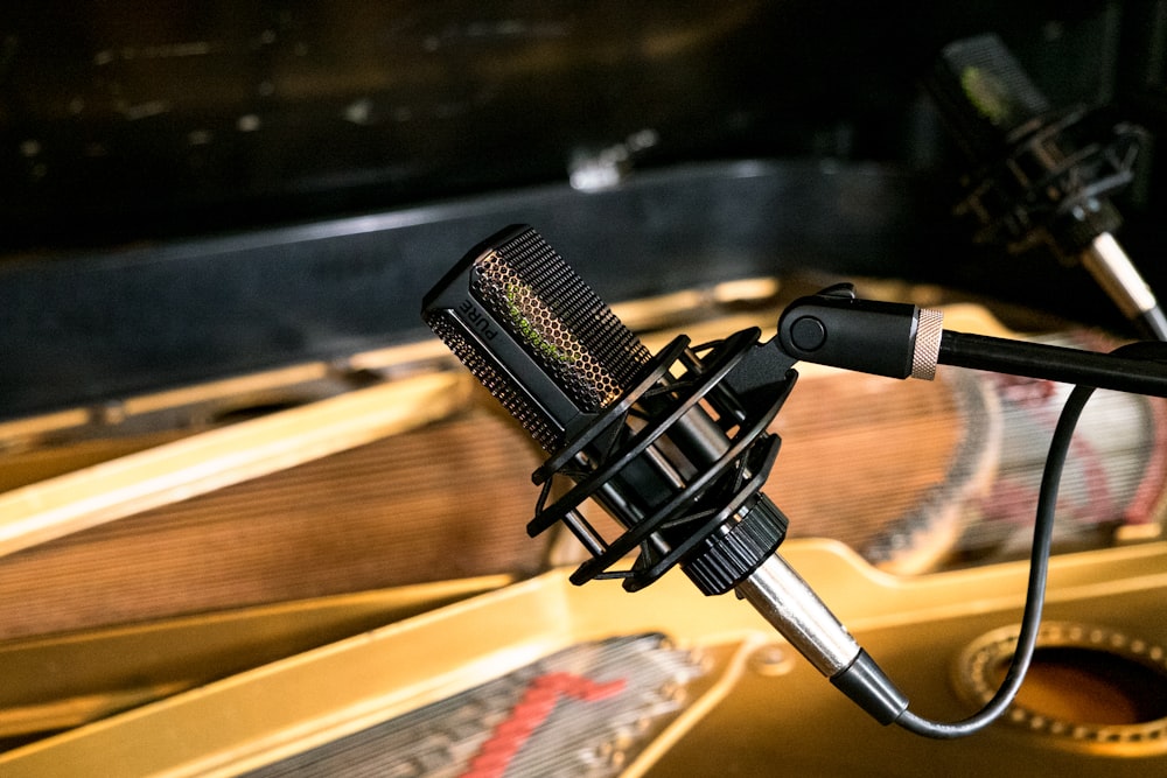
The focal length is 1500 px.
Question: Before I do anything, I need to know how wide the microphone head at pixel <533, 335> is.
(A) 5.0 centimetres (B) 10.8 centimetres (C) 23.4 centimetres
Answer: (A) 5.0 centimetres

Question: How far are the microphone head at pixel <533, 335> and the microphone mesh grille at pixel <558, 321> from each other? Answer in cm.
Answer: 1.4 centimetres.

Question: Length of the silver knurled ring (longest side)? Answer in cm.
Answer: 2.3 centimetres.

